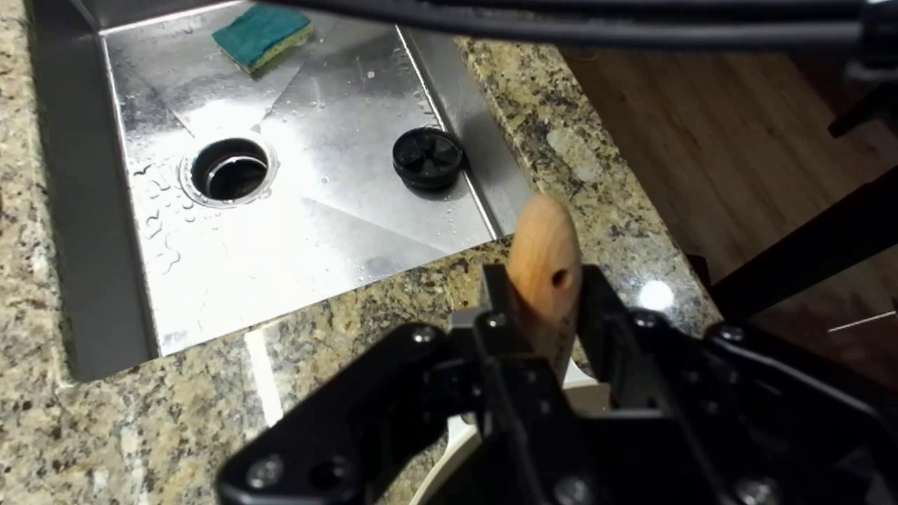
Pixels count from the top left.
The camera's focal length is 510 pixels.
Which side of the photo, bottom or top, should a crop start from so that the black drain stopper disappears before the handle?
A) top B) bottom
A
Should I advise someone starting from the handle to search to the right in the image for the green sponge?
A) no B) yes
A
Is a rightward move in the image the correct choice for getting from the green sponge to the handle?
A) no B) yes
B
